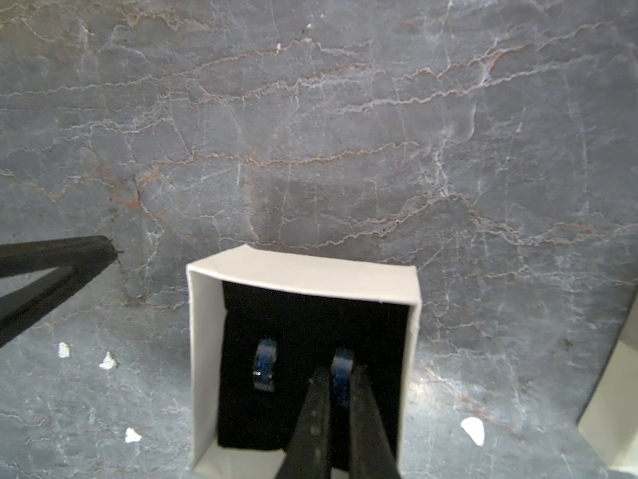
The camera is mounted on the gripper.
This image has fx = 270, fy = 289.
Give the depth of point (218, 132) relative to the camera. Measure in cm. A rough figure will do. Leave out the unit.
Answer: 13
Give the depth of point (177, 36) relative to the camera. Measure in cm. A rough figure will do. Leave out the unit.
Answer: 13
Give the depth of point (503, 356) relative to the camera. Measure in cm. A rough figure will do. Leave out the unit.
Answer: 11
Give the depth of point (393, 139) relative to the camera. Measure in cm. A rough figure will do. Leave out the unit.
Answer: 11
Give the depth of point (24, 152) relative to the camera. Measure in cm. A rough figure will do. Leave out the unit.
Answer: 16
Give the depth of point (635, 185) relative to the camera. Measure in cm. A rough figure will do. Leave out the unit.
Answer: 10
